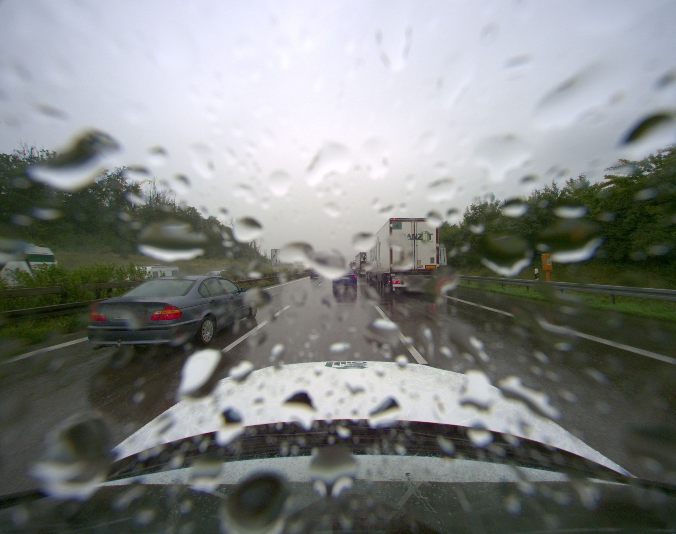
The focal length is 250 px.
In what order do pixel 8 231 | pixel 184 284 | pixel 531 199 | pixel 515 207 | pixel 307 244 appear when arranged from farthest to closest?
1. pixel 8 231
2. pixel 307 244
3. pixel 515 207
4. pixel 531 199
5. pixel 184 284

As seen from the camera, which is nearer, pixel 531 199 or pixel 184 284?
pixel 184 284

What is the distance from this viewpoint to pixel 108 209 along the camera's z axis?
65.0 meters

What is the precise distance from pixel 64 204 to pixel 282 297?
7826 cm

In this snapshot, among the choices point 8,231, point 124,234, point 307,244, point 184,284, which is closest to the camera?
point 184,284

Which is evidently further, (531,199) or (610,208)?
(531,199)

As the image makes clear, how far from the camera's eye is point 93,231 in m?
70.8

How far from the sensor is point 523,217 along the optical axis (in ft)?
61.2

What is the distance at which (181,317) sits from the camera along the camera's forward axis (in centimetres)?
427

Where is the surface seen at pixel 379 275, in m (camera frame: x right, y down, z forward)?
(1.93, 0.50, 13.40)

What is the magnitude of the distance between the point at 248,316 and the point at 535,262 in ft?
64.2

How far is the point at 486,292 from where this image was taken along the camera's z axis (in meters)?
15.8

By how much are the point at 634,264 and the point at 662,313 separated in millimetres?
6916

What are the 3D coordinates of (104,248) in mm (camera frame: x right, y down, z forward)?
(-41361, -2908, 43924)

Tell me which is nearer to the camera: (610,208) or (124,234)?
(610,208)

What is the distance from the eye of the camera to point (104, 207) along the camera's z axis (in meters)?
64.2

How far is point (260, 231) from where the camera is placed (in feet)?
99.6

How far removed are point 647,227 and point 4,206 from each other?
265 ft

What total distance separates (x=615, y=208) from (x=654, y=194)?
135 centimetres

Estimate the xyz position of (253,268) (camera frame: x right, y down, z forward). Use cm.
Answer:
(-926, 26, 2622)

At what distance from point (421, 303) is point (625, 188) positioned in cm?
1929

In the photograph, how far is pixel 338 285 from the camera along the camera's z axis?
1711 centimetres

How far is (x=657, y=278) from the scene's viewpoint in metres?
10.5
